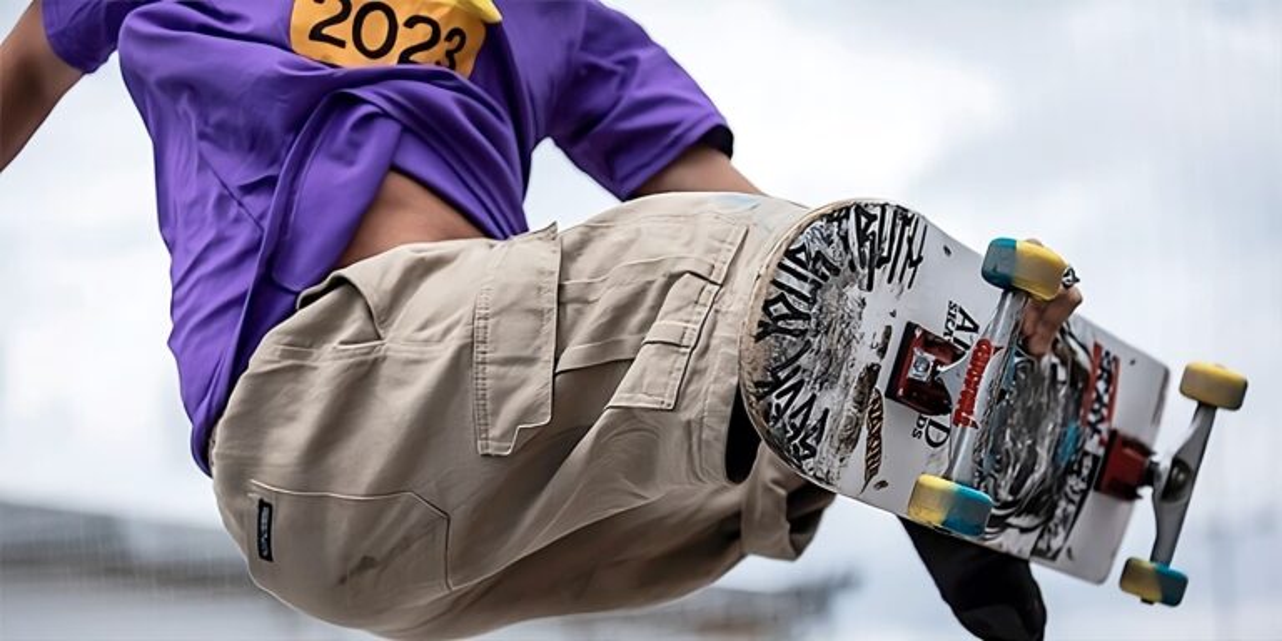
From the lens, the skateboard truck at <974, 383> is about 1.73 meters away.
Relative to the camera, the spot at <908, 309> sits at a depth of 1.68 meters.
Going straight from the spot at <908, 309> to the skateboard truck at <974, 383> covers 0.09 meters.
